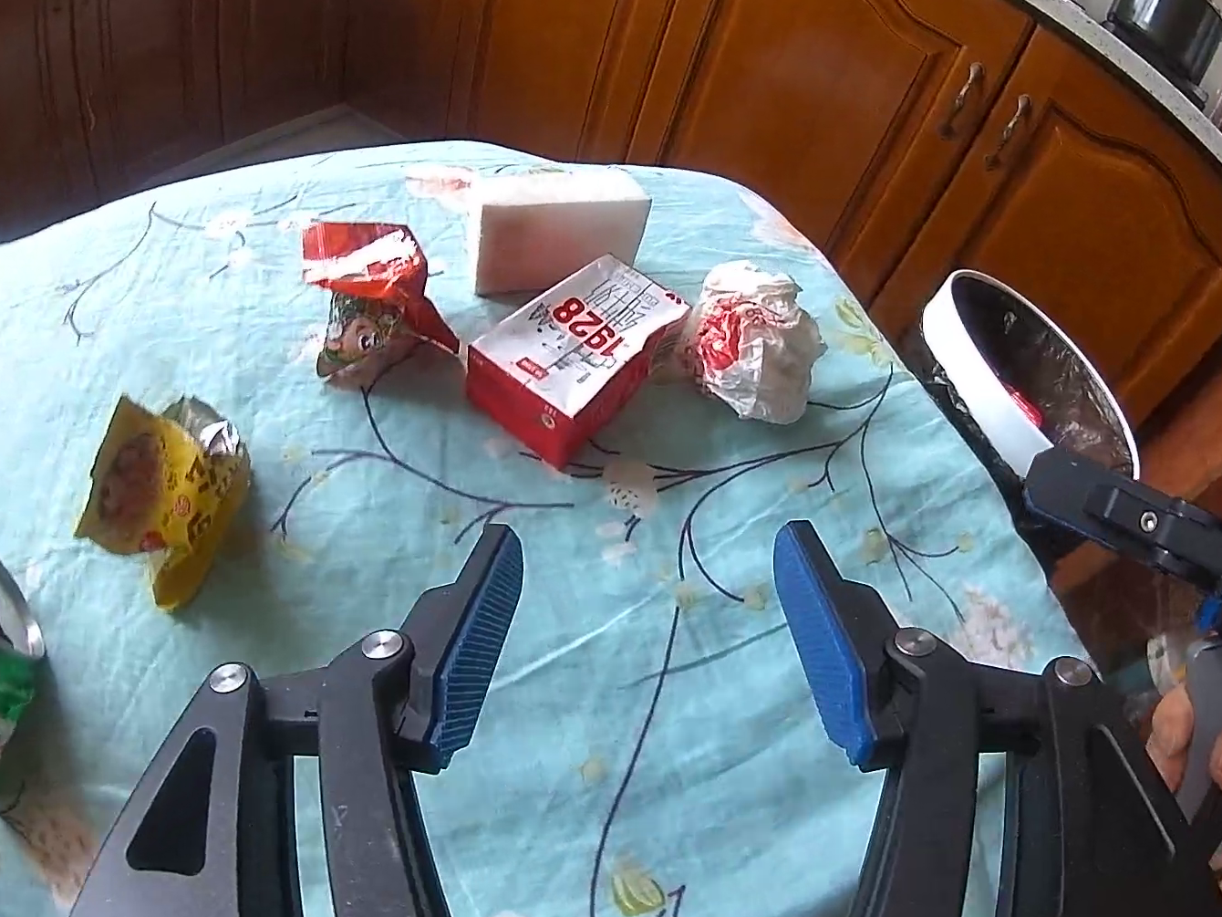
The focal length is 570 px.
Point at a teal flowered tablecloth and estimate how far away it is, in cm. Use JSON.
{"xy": [686, 679], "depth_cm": 16.0}
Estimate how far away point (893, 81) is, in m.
0.552
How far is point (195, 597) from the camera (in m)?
0.127
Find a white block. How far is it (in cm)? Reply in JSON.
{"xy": [553, 222], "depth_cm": 24.4}
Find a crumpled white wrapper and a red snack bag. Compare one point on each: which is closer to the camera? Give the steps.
Crumpled white wrapper: pixel (752, 340), depth ~ 21.2 cm
Red snack bag: pixel (372, 288), depth ~ 18.4 cm
Compare the depths: 18.4 < 21.2
Answer: red snack bag
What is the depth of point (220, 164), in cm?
93.3
